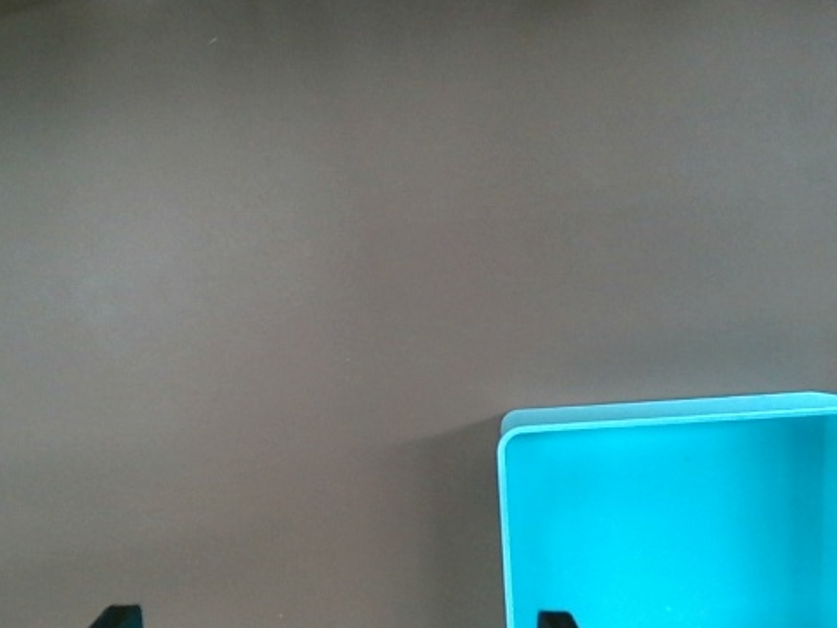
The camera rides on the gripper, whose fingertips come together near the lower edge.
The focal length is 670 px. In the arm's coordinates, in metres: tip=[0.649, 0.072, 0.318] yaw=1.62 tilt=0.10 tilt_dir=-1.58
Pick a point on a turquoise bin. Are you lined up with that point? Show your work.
Turquoise bin: pixel (737, 544)
Spot straight below the gripper: (415, 416)
Error right in the picture: about 0.224 m
Error up in the picture: about -0.088 m
Picture right, in the arm's axes = (cos(yaw), sin(yaw)) = (cos(1.62), sin(1.62)) = (-0.049, 0.999)
Picture up, in the arm's axes = (-sin(yaw), cos(yaw)) = (-0.999, -0.049)
Move = error right * picture right + error up * picture up = 0.224 * (-0.049, 0.999) + (-0.088) * (-0.999, -0.049) = (0.077, 0.228) m
Target = tip + move = (0.649, 0.072) + (0.077, 0.228) = (0.726, 0.300) m
Length of the move = sqrt(0.077^2 + 0.228^2) = 0.241 m
Lined up (within 0.02 m)? 0.241 >= 0.02, so no
